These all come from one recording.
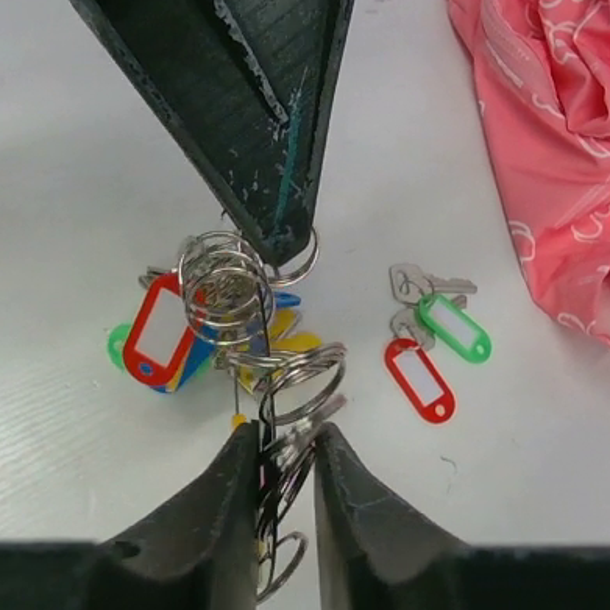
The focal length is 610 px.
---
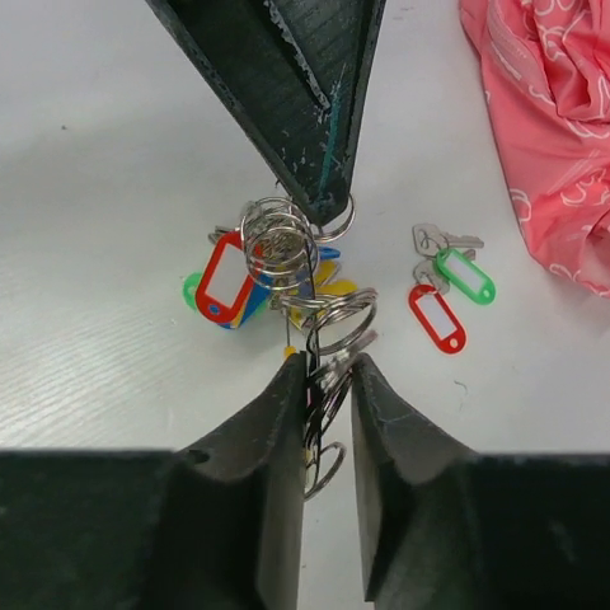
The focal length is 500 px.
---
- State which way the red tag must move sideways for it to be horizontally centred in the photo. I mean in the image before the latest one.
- Left.
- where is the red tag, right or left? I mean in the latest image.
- Right.
